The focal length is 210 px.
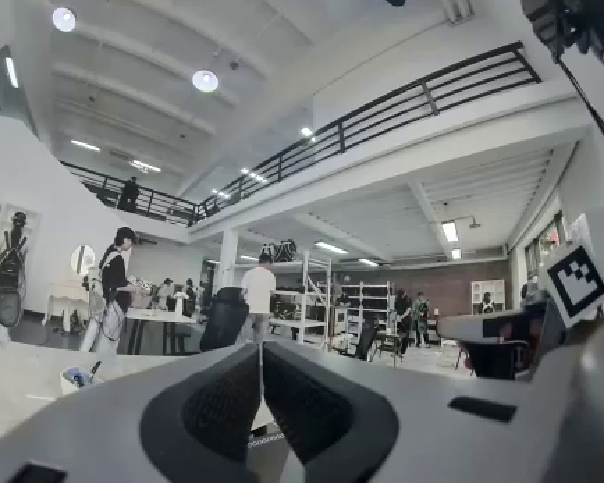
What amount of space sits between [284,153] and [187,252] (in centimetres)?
456.2

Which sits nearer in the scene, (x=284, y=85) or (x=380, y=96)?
(x=380, y=96)

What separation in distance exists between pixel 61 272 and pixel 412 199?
6210mm

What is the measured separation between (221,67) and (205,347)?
5682 mm

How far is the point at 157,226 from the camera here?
4.861 meters

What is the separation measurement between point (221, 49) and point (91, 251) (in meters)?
5.137

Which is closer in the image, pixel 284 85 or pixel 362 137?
pixel 362 137

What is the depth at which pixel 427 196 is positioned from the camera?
2.859 m

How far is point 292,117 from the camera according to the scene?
4.756 metres

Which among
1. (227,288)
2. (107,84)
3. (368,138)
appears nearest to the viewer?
(227,288)

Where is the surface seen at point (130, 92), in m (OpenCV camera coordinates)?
(-4.355, -4.068, 3.603)

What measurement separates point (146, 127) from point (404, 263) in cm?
920.5

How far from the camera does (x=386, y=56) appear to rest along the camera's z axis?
275.7 centimetres

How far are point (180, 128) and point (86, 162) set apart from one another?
424.2cm

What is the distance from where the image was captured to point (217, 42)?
310.6 centimetres

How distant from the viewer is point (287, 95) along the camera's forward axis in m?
3.956

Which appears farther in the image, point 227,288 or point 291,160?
point 291,160

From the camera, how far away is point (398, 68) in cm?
258.2

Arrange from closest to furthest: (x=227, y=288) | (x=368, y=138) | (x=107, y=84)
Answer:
(x=227, y=288)
(x=368, y=138)
(x=107, y=84)

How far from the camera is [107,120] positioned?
410.3 cm

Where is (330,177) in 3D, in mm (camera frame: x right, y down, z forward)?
(382, -817, 2669)

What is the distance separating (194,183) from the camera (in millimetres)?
6448

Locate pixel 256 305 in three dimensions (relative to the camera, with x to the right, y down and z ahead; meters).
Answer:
(-0.560, 0.832, 2.591)
